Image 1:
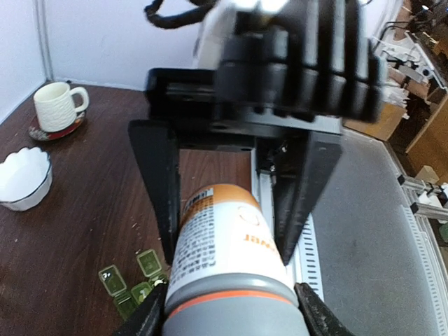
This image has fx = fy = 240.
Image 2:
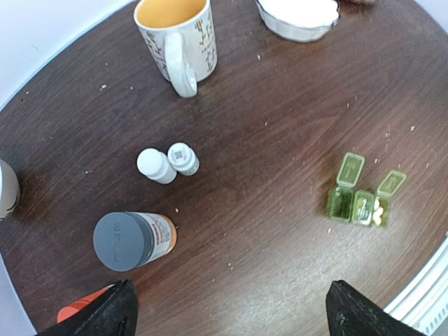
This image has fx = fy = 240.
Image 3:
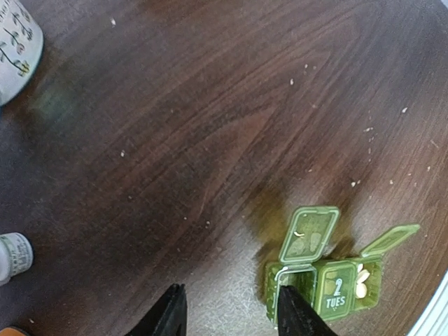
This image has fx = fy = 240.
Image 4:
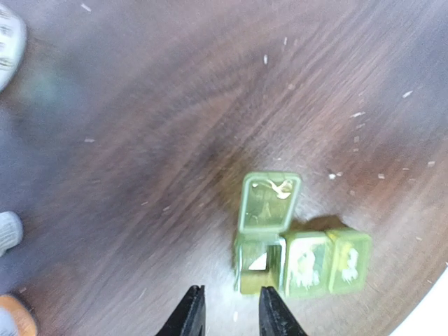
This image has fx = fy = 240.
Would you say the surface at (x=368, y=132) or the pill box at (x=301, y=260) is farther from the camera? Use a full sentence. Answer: Comparing the surface at (x=368, y=132) with the pill box at (x=301, y=260), the object at greater depth is the surface at (x=368, y=132).
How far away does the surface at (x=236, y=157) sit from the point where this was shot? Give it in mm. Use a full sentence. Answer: The camera is separated from the surface at (x=236, y=157) by 146 mm.
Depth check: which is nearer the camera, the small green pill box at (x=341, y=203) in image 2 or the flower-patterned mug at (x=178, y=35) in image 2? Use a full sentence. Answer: For the small green pill box at (x=341, y=203) in image 2 versus the flower-patterned mug at (x=178, y=35) in image 2, closer to the camera is the flower-patterned mug.
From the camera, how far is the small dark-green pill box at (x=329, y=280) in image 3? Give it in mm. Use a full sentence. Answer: Measured from the camera, the small dark-green pill box at (x=329, y=280) in image 3 is 129 mm away.
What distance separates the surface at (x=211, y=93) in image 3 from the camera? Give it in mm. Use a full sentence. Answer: The surface at (x=211, y=93) in image 3 lies at roughly 154 mm from the camera.
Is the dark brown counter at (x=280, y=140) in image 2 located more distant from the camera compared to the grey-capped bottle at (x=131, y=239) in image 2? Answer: Yep.
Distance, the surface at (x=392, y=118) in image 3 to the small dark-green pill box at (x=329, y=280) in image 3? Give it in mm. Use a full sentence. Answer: The distance of the surface at (x=392, y=118) in image 3 from the small dark-green pill box at (x=329, y=280) in image 3 is about 154 mm.
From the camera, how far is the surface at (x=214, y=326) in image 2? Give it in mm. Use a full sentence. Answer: Measured from the camera, the surface at (x=214, y=326) in image 2 is 261 mm away.
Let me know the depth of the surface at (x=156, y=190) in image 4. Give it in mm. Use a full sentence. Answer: Relative to the camera, the surface at (x=156, y=190) in image 4 sits at a depth of 144 mm.
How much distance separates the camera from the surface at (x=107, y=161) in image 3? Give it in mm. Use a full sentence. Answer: The distance between the lens and the surface at (x=107, y=161) in image 3 is 140 mm.
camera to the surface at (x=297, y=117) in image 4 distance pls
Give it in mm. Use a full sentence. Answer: The camera depth at the surface at (x=297, y=117) in image 4 is 147 mm.
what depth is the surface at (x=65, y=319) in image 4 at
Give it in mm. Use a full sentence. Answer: The surface at (x=65, y=319) in image 4 has a depth from the camera of 145 mm.
